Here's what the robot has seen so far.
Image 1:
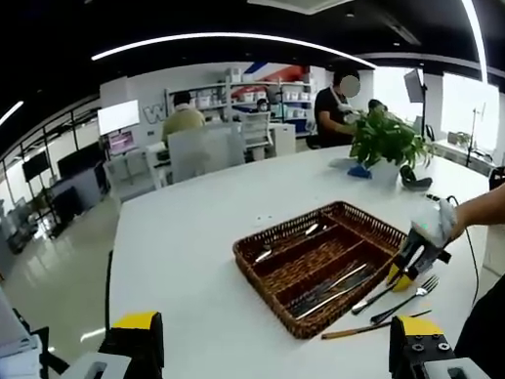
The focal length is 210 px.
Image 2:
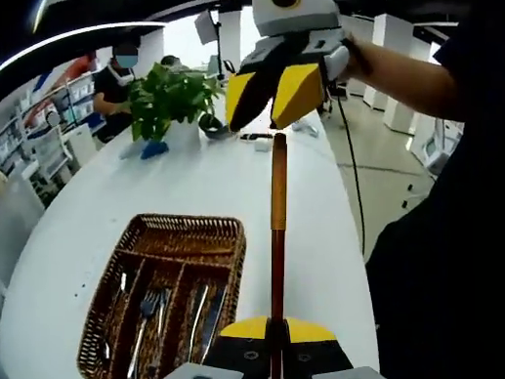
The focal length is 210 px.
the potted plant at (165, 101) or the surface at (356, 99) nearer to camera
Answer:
potted plant at (165, 101)
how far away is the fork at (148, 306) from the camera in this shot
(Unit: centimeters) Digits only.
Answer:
27.6
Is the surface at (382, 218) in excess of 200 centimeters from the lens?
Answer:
No
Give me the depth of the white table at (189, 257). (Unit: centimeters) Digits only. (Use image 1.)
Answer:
49.2
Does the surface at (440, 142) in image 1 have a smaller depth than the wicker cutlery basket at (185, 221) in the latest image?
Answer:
No
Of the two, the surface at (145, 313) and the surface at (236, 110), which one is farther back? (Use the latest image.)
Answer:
surface at (145, 313)
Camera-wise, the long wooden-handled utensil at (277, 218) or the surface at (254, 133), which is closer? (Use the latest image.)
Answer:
long wooden-handled utensil at (277, 218)
